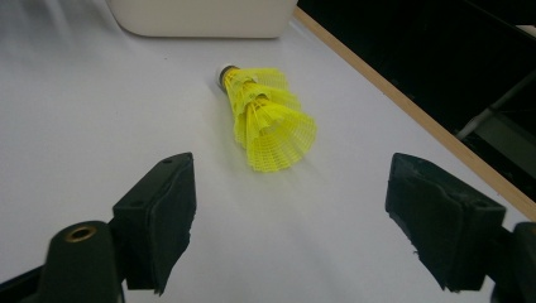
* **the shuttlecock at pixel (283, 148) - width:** 59 millimetres
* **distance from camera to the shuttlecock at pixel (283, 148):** 258 millimetres
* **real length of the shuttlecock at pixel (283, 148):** 104 millimetres
